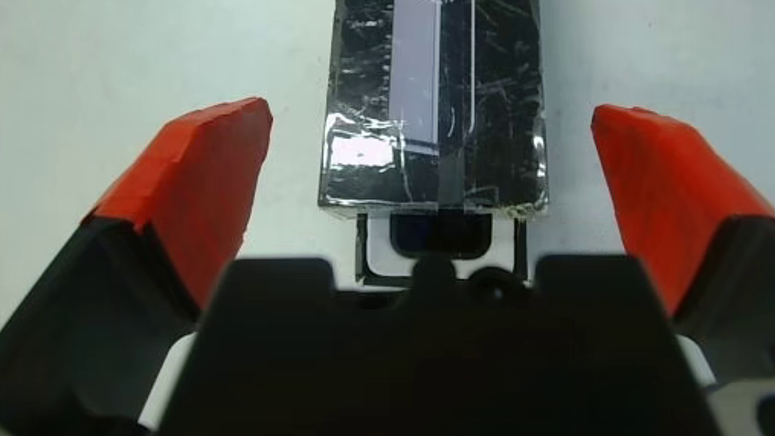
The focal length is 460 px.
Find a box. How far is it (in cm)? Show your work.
Pixel: (434, 127)
Edges: (334, 17), (537, 17)
Apparent size = 537 - 334 = 203 px
Actual size ≈ 5.6 cm
Distance = focal length * actual size / apparent size = 460 * 5.6 / 203 = 12.7 cm
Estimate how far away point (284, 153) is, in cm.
16.5
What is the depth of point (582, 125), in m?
0.151
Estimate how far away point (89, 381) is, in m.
0.065
